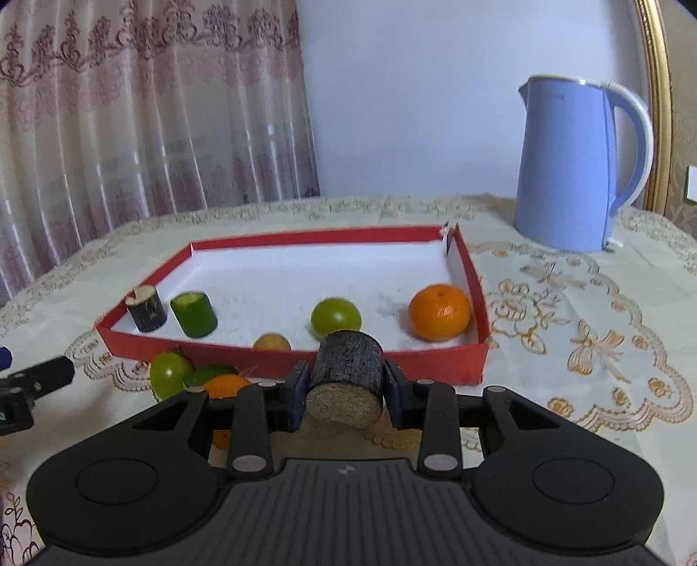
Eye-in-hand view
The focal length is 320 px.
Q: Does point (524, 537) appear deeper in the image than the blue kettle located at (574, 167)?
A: no
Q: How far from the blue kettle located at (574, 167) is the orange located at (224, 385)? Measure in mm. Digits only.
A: 429
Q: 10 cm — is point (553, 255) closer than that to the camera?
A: no
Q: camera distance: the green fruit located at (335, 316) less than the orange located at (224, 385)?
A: no
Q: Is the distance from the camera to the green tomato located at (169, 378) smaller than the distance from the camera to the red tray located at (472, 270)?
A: yes
